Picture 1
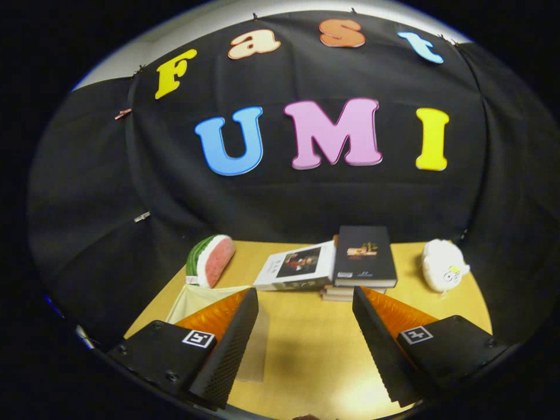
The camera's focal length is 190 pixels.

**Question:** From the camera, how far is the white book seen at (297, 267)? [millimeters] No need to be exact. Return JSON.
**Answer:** {"answer_mm": 563}

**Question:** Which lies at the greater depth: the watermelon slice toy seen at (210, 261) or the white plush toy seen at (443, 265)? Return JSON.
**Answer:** {"answer": "watermelon slice toy"}

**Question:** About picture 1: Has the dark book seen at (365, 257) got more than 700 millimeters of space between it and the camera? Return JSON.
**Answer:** {"answer": false}

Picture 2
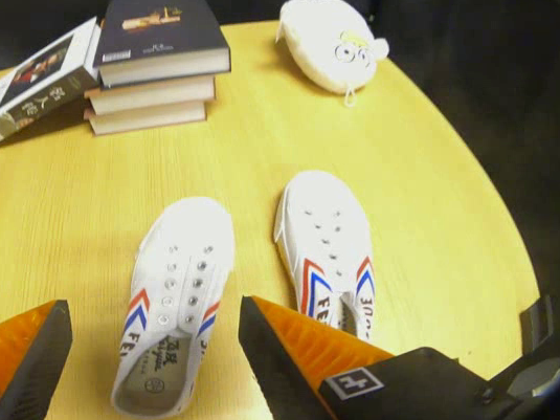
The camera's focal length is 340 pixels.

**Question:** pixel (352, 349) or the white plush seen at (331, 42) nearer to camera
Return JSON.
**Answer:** {"answer": "pixel (352, 349)"}

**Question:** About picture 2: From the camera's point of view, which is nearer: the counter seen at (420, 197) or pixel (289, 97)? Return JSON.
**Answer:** {"answer": "counter seen at (420, 197)"}

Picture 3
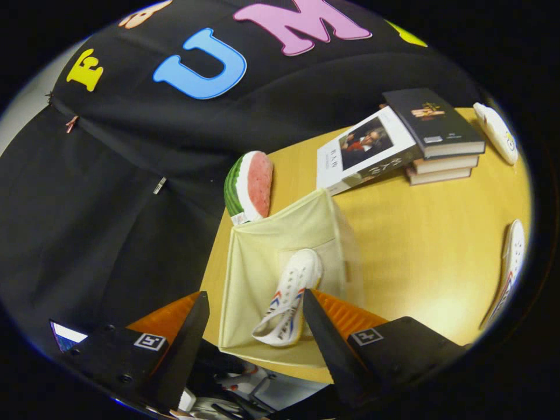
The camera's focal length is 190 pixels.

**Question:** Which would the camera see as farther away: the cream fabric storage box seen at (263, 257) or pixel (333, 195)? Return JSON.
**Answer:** {"answer": "pixel (333, 195)"}

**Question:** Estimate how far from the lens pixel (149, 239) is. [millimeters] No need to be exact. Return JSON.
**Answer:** {"answer_mm": 774}

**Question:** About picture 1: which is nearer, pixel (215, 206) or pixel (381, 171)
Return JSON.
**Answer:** {"answer": "pixel (381, 171)"}

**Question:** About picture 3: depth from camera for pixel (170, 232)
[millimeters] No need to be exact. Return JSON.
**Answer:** {"answer_mm": 875}

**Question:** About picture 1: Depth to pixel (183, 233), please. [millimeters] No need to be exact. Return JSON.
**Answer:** {"answer_mm": 1076}

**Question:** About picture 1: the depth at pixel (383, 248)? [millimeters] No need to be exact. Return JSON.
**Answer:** {"answer_mm": 510}

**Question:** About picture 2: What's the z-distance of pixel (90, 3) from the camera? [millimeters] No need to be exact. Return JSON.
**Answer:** {"answer_mm": 538}

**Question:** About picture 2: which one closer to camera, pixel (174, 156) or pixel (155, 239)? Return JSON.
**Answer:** {"answer": "pixel (155, 239)"}

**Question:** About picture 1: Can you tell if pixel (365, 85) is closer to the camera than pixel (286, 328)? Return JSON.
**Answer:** {"answer": false}

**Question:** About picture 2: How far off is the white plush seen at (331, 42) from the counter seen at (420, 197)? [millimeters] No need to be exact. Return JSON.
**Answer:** {"answer_mm": 278}

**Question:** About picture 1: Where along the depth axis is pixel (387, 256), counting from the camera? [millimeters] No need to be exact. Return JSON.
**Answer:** {"answer_mm": 472}

